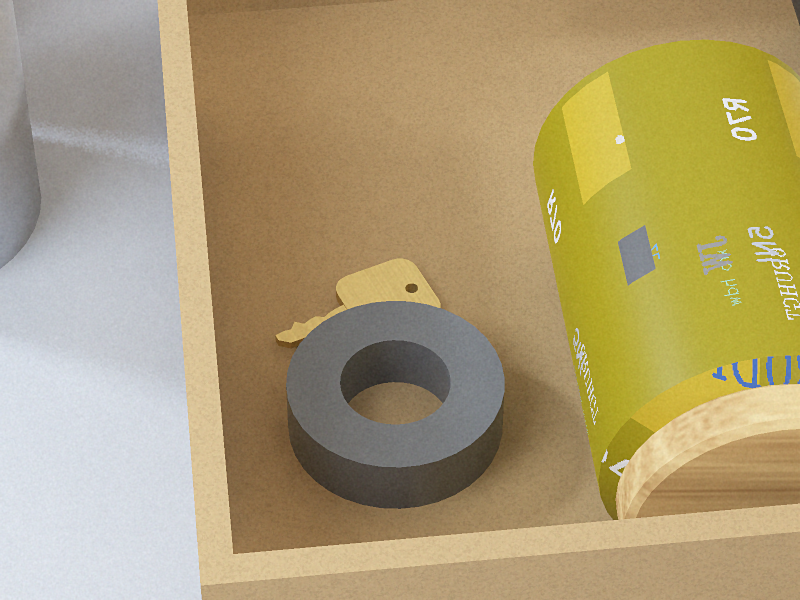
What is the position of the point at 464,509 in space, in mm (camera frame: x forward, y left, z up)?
(742, -18, -60)

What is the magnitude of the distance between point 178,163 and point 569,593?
17.3 cm

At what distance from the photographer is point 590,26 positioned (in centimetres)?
88.0

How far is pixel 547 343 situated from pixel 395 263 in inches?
2.16

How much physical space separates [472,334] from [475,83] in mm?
129

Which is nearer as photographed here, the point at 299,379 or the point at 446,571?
the point at 446,571

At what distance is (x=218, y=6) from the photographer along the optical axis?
2.895 ft

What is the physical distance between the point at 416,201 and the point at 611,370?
150 millimetres

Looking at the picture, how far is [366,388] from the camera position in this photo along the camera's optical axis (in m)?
0.772

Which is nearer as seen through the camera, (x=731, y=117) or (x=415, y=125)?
(x=731, y=117)

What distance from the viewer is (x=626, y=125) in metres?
0.732

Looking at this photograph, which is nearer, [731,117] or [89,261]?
[731,117]

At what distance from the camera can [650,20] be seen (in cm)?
88.2

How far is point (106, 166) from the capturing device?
0.839m

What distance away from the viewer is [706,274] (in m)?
0.688

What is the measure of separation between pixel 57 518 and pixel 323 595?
0.418ft

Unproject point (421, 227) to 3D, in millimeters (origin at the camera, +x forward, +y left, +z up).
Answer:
(817, -7, 23)

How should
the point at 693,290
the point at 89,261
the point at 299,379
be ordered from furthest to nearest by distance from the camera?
1. the point at 89,261
2. the point at 299,379
3. the point at 693,290

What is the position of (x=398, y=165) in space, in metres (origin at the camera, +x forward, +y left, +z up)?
(0.835, 0.000, 0.043)

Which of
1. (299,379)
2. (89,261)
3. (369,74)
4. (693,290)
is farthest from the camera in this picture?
(369,74)

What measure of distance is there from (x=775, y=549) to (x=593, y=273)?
10.3 cm

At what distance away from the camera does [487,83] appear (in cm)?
86.1

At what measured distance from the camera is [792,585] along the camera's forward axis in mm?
663
